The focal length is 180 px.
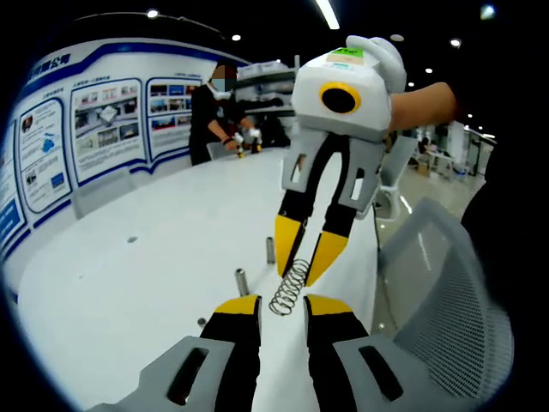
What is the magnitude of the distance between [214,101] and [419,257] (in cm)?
156.5

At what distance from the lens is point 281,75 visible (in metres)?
2.014

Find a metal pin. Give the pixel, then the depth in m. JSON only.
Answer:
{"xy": [242, 281], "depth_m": 0.252}

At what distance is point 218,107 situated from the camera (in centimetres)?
126.9

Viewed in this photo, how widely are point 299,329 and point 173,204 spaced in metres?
0.605

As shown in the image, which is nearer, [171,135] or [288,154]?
[288,154]

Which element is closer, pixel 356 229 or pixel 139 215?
pixel 356 229

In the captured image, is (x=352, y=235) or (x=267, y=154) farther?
(x=267, y=154)

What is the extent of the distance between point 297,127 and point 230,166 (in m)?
1.065

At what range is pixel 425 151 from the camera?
3581 mm

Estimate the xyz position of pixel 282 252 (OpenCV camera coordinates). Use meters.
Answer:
(0.003, 0.032, 0.138)

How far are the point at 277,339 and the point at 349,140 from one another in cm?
25.2

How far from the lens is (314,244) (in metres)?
0.396

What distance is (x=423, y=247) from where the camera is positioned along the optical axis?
0.243m

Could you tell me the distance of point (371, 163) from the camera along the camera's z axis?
12.8 centimetres

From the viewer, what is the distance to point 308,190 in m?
0.142

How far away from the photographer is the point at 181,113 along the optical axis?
1995 millimetres

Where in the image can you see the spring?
(290, 287)

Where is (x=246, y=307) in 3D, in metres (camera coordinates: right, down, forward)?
(-0.018, 0.053, 0.088)
